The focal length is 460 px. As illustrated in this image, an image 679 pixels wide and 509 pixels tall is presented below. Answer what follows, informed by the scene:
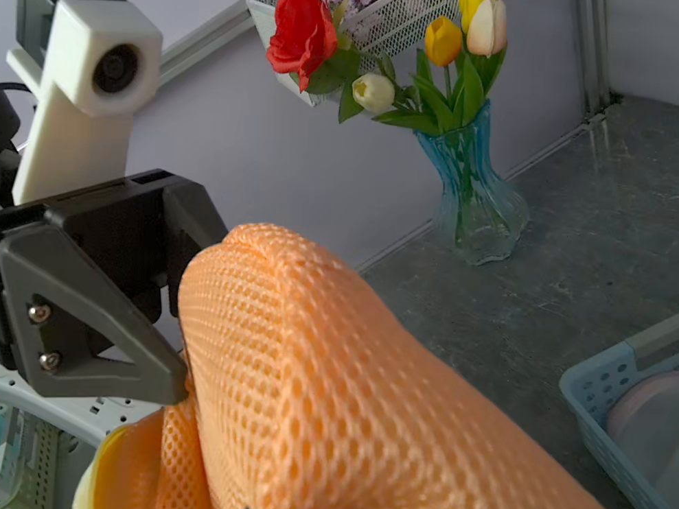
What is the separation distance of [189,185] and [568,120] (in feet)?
2.673

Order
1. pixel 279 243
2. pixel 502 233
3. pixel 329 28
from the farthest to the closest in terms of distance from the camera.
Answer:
pixel 502 233 → pixel 329 28 → pixel 279 243

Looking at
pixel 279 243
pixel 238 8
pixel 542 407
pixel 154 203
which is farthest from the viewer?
pixel 238 8

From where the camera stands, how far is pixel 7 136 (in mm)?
214

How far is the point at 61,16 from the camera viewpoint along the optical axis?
0.459ft

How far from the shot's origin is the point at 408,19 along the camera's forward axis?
1.653 ft

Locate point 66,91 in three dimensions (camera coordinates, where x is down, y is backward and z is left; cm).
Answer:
(-5.2, -14.8, 9.4)

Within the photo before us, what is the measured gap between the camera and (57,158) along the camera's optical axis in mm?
166

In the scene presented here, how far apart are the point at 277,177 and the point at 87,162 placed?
1.686 ft

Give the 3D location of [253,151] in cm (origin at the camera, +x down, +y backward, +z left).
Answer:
(-13.7, -65.7, 12.7)

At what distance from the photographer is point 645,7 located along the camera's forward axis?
2.360 feet

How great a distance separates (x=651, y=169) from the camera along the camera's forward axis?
2.195 feet

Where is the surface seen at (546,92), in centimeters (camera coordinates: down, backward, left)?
(-24.2, -82.1, -32.4)

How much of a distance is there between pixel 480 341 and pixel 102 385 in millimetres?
490

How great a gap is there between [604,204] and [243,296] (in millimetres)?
651

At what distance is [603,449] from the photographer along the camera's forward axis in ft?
1.262

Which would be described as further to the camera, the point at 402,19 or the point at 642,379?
the point at 402,19

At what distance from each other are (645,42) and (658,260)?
35.0 centimetres

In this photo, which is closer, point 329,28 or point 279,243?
point 279,243

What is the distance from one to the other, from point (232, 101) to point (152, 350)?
0.543 meters

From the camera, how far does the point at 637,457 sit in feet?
1.325

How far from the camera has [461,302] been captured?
624 mm
